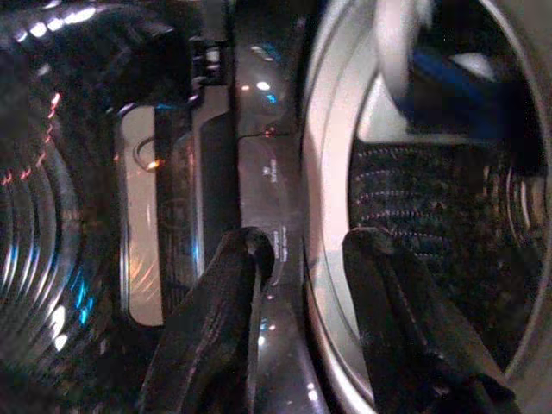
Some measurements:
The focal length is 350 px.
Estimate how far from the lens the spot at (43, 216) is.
The spot at (43, 216) sits about 483 millimeters away.
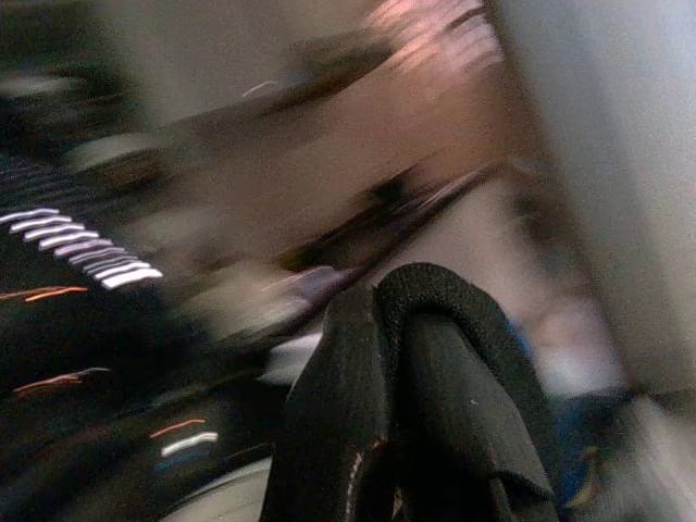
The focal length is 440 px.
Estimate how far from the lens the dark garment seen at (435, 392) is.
The dark garment seen at (435, 392) sits about 64 millimeters away.
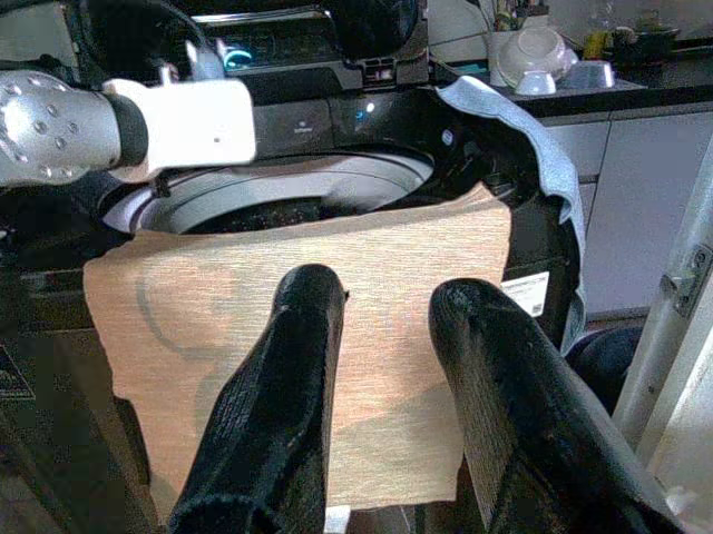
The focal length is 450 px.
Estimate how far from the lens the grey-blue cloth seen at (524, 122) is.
The grey-blue cloth seen at (524, 122) sits about 439 millimeters away.
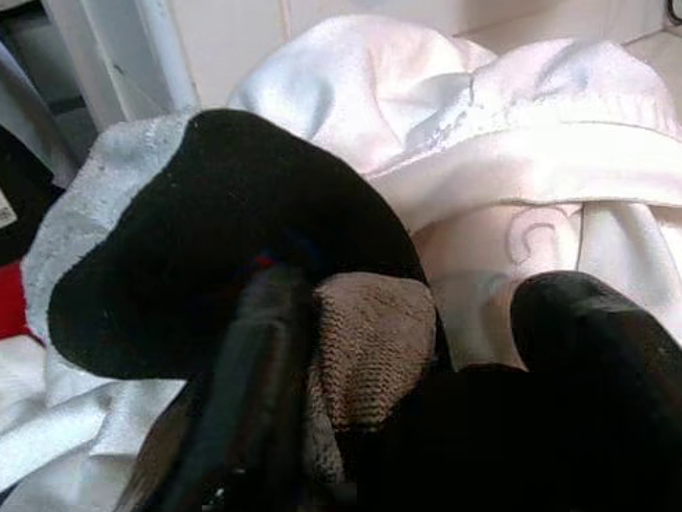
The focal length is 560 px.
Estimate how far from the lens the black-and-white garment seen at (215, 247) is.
The black-and-white garment seen at (215, 247) sits about 97 millimeters away.
